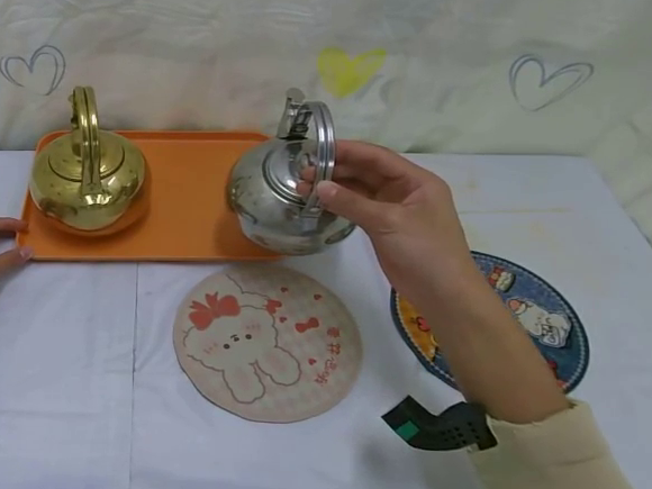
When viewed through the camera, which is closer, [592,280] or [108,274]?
[108,274]

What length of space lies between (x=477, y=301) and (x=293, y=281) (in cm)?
21.7

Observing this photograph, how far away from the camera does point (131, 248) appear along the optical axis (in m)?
0.544

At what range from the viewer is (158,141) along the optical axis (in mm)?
634

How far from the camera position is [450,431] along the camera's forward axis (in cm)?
39.7

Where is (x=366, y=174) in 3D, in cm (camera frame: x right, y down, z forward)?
(2.9, -5.9, 43.0)

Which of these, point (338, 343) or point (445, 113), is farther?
point (445, 113)

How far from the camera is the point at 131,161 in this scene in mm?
516

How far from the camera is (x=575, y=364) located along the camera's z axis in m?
0.586

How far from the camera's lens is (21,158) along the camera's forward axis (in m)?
0.599

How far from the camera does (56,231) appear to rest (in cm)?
52.1

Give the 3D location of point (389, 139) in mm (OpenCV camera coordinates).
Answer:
(76, -149, 725)

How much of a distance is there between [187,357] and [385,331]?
19.3cm

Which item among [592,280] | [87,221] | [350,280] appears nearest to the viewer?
[87,221]

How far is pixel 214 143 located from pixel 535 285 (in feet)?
1.259

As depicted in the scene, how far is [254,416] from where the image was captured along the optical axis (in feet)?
1.548

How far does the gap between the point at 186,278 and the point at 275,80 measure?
0.283 metres

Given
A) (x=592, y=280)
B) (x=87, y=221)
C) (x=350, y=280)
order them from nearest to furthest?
(x=87, y=221) → (x=350, y=280) → (x=592, y=280)

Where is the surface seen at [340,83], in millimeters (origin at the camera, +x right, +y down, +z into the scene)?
(17, -212, 657)

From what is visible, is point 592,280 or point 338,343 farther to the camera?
point 592,280

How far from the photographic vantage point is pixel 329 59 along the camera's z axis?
24.63 inches

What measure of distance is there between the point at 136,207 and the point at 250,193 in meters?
0.137

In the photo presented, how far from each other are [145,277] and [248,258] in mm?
113
